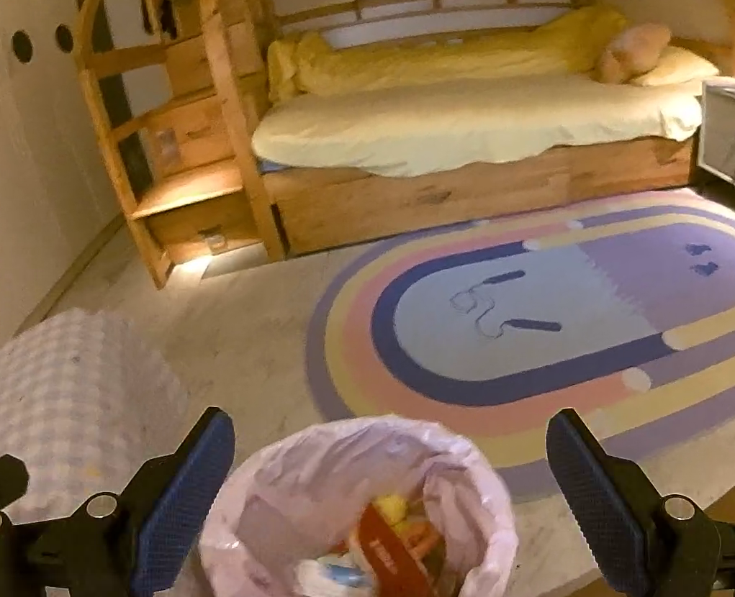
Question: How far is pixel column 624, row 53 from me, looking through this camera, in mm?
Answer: Approximately 1389 millimeters

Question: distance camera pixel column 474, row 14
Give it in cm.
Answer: Approximately 217.8 centimeters

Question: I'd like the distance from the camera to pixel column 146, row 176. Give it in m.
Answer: Approximately 2.518 meters

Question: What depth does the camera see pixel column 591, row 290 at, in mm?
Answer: Approximately 971 millimeters

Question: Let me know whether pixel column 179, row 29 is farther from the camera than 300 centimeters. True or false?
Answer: False

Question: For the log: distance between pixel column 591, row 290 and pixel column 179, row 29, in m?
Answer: Approximately 2.196 meters

